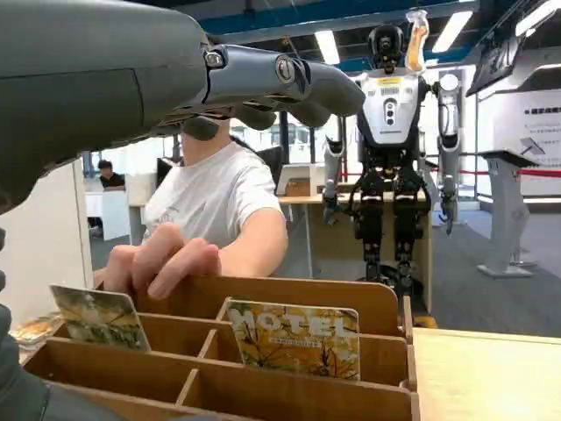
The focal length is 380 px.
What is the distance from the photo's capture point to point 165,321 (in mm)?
203

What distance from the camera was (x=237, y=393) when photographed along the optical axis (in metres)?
0.172

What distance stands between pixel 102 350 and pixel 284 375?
0.097 m

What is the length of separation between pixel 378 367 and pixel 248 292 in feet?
0.268

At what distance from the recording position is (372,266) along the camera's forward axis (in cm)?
173.4

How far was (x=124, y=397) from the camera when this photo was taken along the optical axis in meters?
0.163

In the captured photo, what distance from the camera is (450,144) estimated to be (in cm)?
155.7

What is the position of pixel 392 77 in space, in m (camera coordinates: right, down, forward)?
(0.391, -0.468, 1.369)

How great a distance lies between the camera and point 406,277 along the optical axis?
168.3 centimetres

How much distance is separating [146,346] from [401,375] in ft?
0.394

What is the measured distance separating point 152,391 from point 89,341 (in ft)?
0.140

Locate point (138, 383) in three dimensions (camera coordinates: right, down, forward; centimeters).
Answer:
(-7.2, 8.8, 18.7)

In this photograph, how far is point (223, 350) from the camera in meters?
0.197

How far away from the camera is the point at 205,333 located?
198 millimetres

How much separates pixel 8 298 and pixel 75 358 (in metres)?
0.325

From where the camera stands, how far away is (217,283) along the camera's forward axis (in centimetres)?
22.8

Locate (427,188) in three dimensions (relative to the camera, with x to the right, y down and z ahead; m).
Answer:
(0.622, -0.095, 1.663)
